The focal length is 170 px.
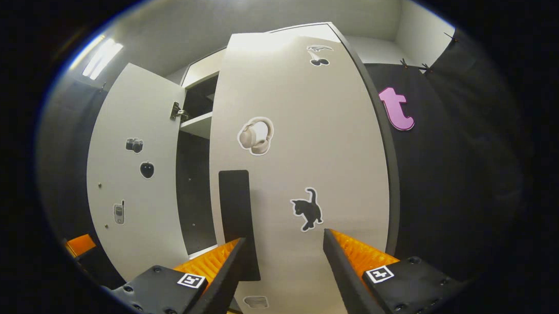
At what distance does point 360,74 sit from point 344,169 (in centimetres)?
21.2

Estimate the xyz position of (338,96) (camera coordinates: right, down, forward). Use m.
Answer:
(0.099, -0.117, 0.247)

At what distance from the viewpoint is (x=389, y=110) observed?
0.677 metres

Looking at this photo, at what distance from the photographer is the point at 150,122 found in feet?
1.106

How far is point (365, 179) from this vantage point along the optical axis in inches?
8.41

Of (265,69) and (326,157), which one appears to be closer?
(326,157)

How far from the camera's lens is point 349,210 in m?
0.209

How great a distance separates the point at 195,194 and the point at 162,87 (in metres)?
0.421

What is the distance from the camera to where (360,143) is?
0.225m

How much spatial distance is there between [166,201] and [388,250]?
1.730 ft

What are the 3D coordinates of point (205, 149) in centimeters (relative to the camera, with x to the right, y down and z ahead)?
(-28.4, -3.5, 58.7)

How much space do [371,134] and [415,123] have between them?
2.291 ft

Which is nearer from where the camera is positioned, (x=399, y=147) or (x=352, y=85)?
(x=352, y=85)

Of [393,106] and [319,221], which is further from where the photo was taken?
[393,106]

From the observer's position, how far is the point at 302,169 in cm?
23.4

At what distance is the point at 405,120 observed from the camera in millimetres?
638

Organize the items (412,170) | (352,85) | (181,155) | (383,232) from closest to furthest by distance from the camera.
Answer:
(383,232) → (352,85) → (181,155) → (412,170)

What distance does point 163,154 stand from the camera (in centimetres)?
38.1

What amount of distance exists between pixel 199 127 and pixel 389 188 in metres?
0.523

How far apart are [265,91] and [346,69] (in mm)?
164

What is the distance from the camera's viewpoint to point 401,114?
2.126 ft

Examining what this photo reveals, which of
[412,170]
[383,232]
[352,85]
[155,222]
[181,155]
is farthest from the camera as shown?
[412,170]

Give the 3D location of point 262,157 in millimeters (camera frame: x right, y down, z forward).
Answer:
(-26, 0, 249)
